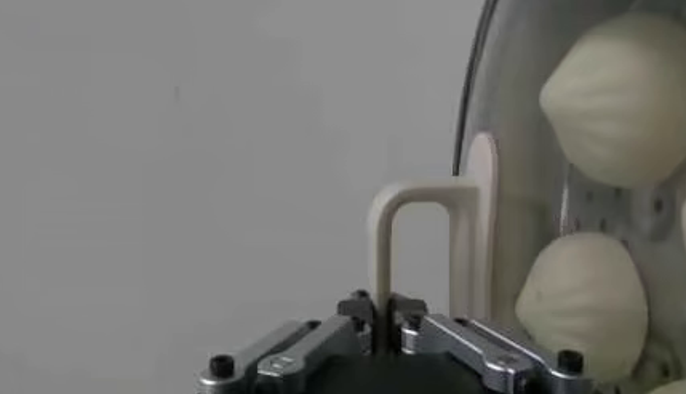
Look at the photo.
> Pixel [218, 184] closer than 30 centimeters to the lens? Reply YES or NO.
NO
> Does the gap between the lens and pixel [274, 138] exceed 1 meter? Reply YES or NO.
NO
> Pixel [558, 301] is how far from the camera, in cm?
25.9 centimeters
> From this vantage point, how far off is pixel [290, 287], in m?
0.528 meters
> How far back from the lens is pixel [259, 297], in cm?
52.7 centimeters
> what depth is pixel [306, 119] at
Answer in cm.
53.8 centimeters
